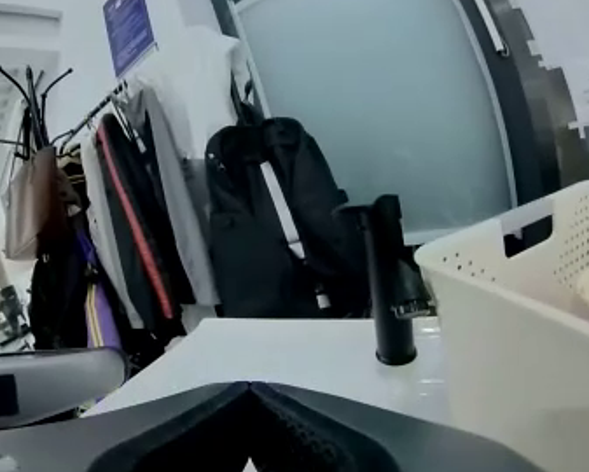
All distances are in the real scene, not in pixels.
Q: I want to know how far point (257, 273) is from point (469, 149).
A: About 899 mm
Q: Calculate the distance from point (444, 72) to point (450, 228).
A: About 573 mm
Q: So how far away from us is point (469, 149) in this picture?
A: About 886 mm
